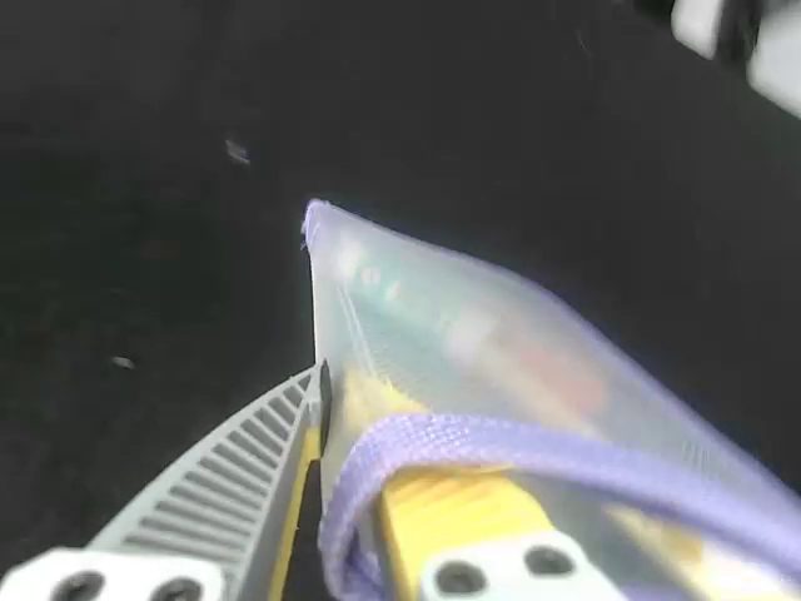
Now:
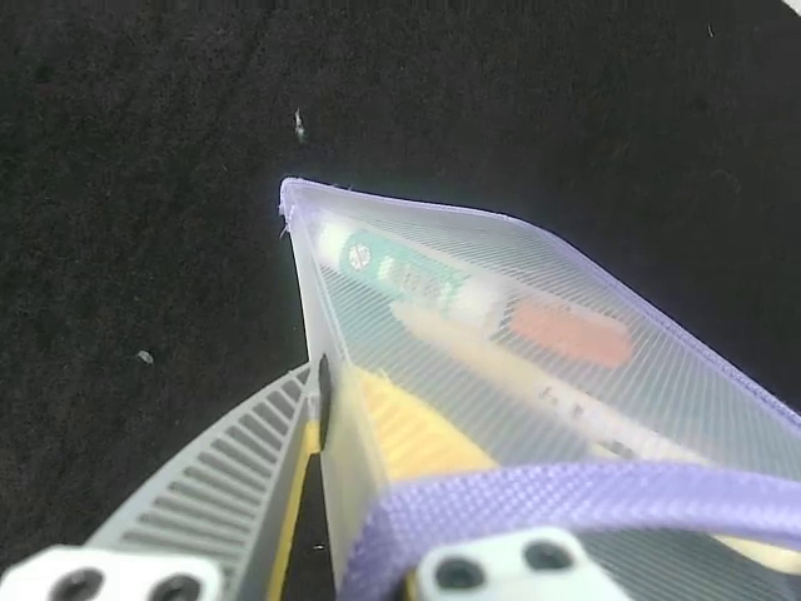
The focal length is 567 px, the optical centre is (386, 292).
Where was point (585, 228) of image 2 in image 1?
[462, 233]
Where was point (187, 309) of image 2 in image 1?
[154, 323]
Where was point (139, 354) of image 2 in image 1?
[116, 364]
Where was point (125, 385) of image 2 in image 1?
[105, 390]
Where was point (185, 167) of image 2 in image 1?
[147, 211]
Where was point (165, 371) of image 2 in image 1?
[138, 376]
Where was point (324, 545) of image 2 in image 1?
hidden
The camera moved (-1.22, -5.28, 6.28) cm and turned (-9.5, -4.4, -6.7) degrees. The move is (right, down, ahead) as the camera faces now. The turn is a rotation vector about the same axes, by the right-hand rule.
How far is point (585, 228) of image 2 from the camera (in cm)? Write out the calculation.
Same point in image 1: (462, 233)
Lens distortion: small
Corrected for the turn = (462, 233) rotated by (9.5, 4.4, 6.7) degrees = (522, 146)
Parallax in y = 146 − 228 = -82 px
Pixels from centre = 146 − 292 = -146 px
Depth = (focal length × move down − pixels from centre × move ahead) ÷ parallax = (567 × (-5.28) − (-146) × 6.28) ÷ (-82) = (-2993.76 − (-916.88)) ÷ (-82) = -2076.88 ÷ (-82) = 25.3 cm
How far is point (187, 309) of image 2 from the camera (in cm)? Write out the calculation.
Same point in image 1: (154, 323)
Lens distortion: small
Corrected for the turn = (154, 323) rotated by (9.5, 4.4, 6.7) degrees = (205, 205)
Parallax in y = 205 − 309 = -104 px
Pixels from centre = 205 − 292 = -87 px
Depth = (focal length × move down − pixels from centre × move ahead) ÷ parallax = (567 × (-5.28) − (-87) × 6.28) ÷ (-104) = (-2993.76 − (-546.36)) ÷ (-104) = -2447.4 ÷ (-104) = 23.5 cm
